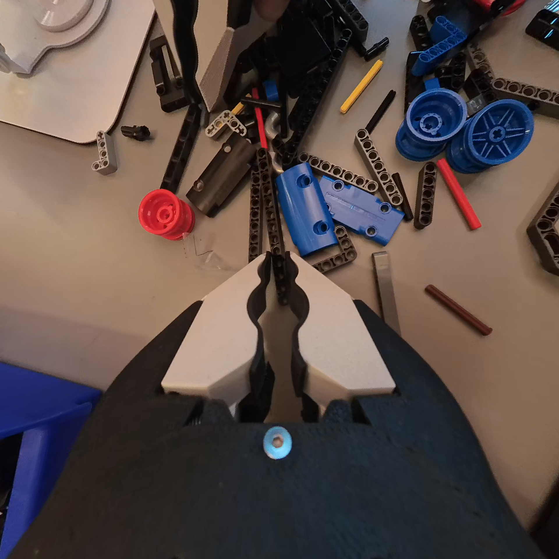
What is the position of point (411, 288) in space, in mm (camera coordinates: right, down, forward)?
(82, 6, 145)

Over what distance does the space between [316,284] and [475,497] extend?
74 mm

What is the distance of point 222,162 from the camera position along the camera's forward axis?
159 mm

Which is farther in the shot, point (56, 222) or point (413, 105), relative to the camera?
point (56, 222)

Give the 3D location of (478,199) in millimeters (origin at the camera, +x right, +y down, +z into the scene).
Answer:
(120, -48, 142)

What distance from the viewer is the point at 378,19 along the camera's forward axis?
160 mm

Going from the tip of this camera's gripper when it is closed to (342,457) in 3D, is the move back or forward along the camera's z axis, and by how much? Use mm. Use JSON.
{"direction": "back", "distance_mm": 105}

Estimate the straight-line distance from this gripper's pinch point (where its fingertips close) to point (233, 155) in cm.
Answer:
7.4

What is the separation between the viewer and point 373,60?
0.159 meters

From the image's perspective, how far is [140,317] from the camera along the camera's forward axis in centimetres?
17.5

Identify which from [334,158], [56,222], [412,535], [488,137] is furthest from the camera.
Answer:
[56,222]

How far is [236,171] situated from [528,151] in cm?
17.8

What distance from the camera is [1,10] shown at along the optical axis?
21.4cm

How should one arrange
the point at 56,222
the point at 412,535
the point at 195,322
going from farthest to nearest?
1. the point at 56,222
2. the point at 195,322
3. the point at 412,535

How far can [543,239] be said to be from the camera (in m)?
0.127

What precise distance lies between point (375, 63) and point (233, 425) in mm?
221

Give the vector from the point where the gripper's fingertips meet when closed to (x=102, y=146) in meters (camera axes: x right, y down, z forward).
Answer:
(-0.140, -0.089, 0.033)

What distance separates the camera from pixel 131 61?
0.618ft

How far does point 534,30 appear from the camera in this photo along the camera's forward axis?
0.459 ft

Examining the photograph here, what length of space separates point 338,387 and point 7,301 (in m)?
0.278

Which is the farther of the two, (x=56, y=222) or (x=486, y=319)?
(x=56, y=222)

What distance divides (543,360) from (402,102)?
0.175 m

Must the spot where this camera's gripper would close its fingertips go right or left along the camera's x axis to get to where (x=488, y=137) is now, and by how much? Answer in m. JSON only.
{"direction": "right", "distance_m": 0.110}

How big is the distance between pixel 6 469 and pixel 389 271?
0.242 meters

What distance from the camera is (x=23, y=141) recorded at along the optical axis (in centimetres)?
20.6

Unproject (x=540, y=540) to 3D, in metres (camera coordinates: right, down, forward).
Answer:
(0.133, 0.133, 0.119)

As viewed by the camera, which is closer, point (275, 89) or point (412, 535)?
point (412, 535)
